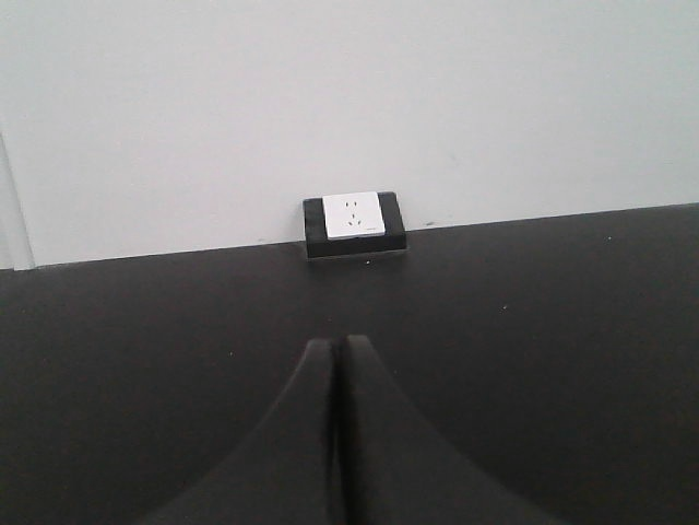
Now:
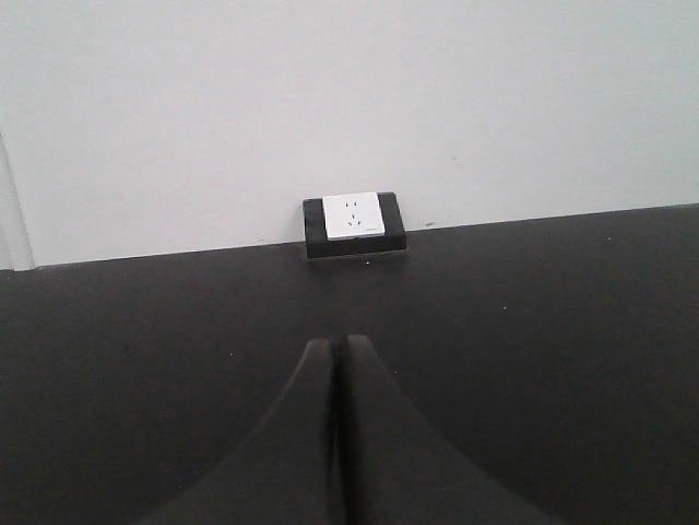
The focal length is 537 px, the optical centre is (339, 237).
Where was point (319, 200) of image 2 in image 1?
[319, 200]
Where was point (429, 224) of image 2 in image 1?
[430, 224]
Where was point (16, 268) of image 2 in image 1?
[16, 268]
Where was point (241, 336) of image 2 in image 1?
[241, 336]
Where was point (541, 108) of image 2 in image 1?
[541, 108]
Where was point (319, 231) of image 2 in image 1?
[319, 230]
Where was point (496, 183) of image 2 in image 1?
[496, 182]
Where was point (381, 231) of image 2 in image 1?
[381, 230]
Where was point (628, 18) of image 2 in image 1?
[629, 17]
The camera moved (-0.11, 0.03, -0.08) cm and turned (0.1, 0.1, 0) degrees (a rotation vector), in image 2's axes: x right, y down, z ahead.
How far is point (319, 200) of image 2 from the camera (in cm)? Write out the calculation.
Same point in image 1: (319, 200)
Lens distortion: small
Without the rotation = (319, 200) rotated by (-0.1, -0.1, 0) degrees = (318, 201)
Disparity in x = 318 - 319 = -1 px, too small to triangulate
Estimated depth ≈ 82.9 cm
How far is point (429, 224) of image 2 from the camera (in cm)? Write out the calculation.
Same point in image 1: (430, 224)
Lens distortion: small
Without the rotation = (430, 224) rotated by (-0.1, -0.1, 0) degrees = (429, 225)
Disparity in y = 225 - 224 = 1 px, too small to triangulate
Estimated depth ≈ 87.8 cm
